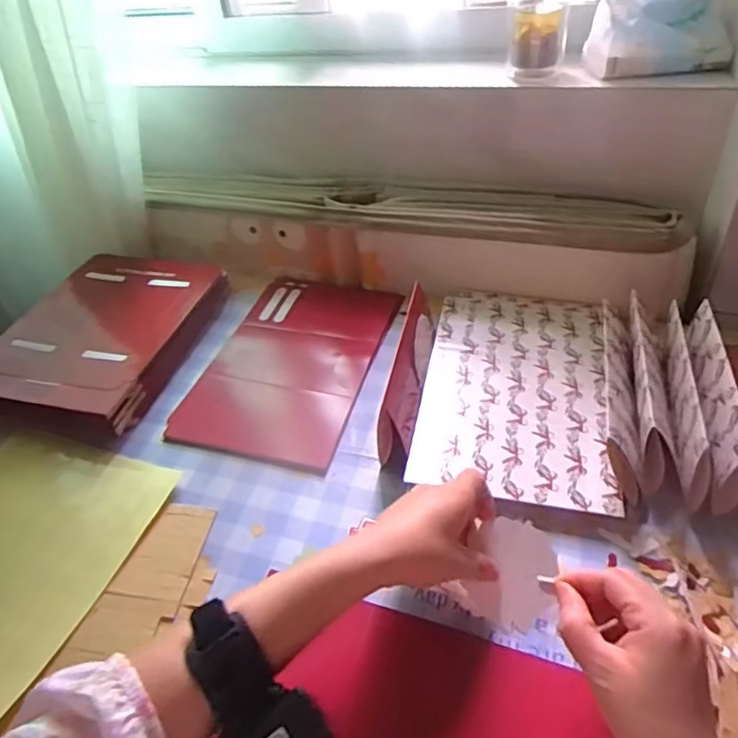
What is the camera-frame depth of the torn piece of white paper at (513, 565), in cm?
42.7
